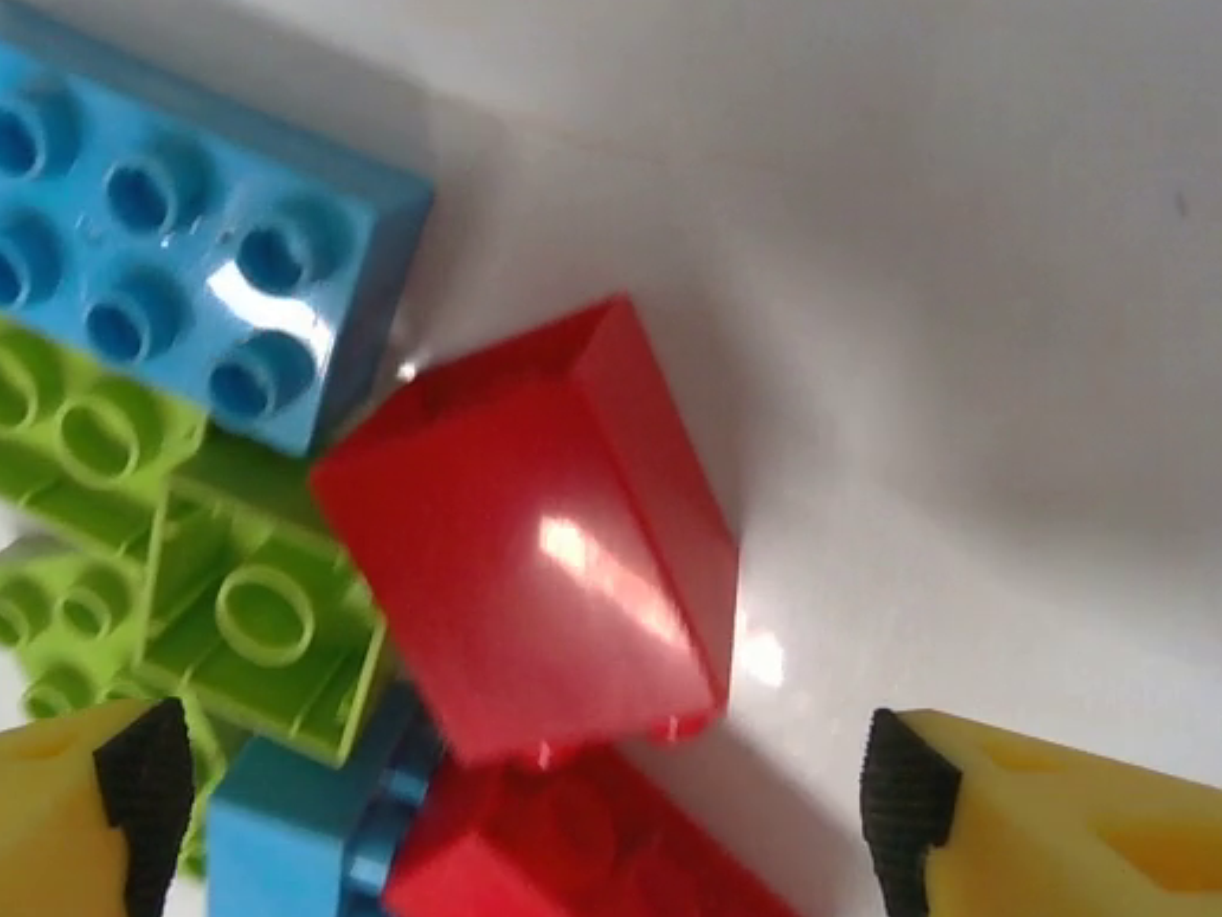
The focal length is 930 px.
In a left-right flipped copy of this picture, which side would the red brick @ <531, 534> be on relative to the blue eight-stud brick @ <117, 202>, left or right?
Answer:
left
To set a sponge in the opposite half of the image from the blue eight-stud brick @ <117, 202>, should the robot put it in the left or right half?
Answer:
right
